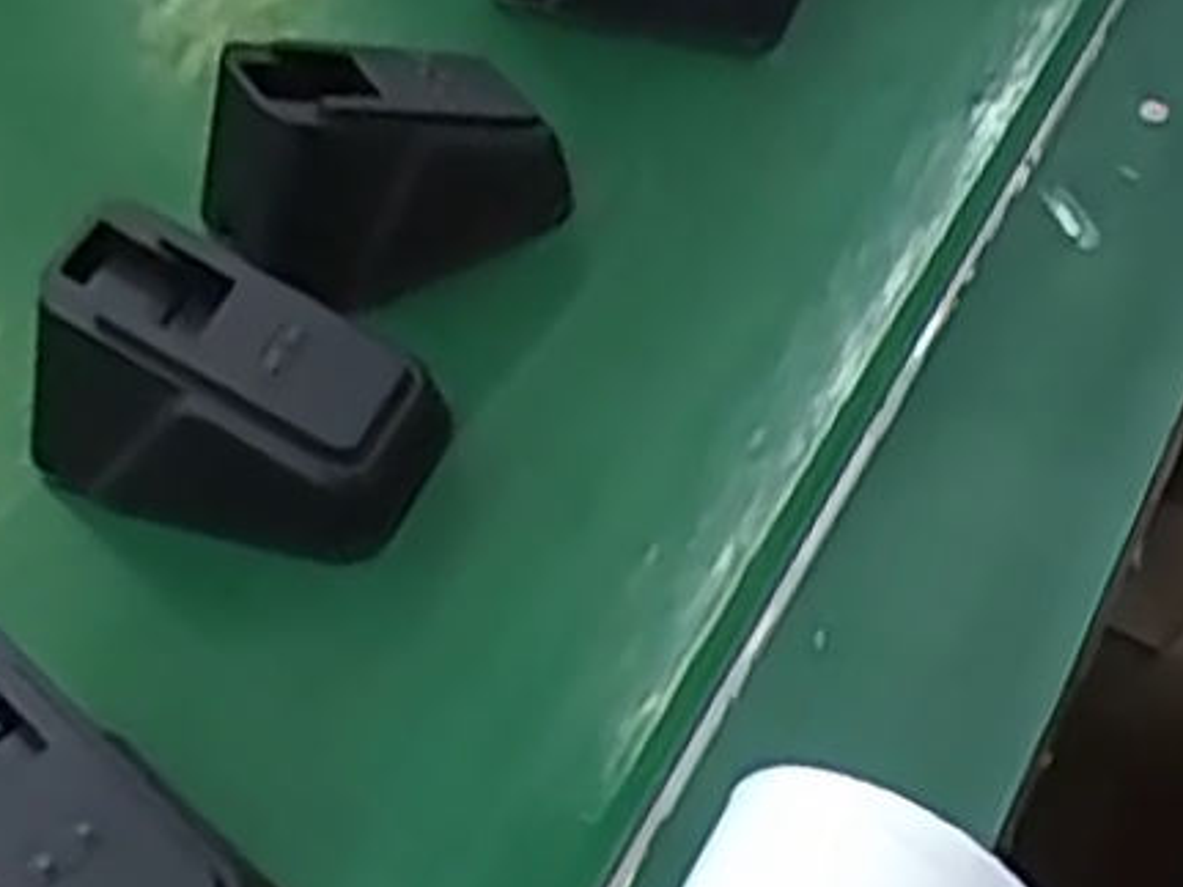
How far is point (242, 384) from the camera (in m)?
0.307
